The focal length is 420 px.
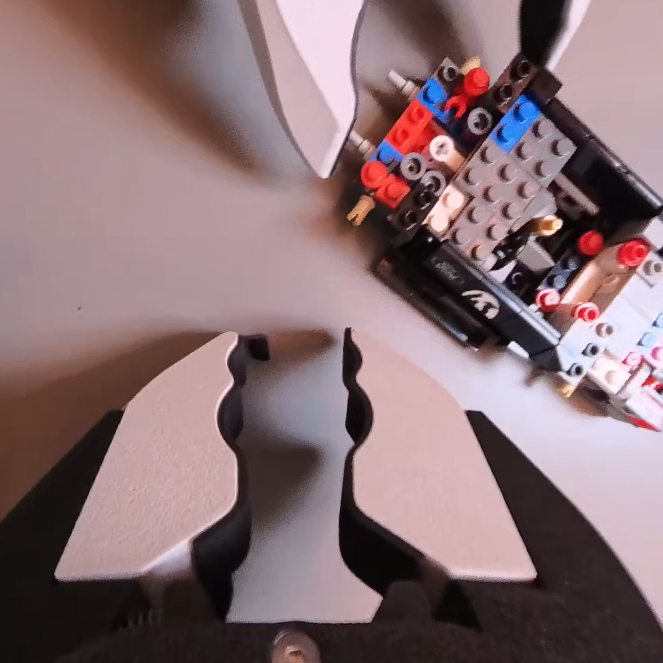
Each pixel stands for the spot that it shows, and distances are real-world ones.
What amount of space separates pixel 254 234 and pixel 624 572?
0.13 metres

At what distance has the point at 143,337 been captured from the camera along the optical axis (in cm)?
13.8

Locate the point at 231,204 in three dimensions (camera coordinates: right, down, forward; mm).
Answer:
(-35, -42, 144)

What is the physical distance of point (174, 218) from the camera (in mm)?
140

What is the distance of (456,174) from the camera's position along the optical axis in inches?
5.40

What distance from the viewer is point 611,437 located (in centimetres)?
17.4

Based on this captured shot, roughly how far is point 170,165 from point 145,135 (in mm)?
12

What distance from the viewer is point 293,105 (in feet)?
0.36

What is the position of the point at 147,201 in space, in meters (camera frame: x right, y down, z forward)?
(-0.062, -0.042, 0.138)

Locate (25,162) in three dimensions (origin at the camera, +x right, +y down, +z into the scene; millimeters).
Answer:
(-98, -53, 130)

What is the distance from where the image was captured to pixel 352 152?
0.15m

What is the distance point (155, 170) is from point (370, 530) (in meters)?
0.13

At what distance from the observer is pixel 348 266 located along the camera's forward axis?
0.15 meters

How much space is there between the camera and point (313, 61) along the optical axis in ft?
0.33

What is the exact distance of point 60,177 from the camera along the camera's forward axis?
13.2cm
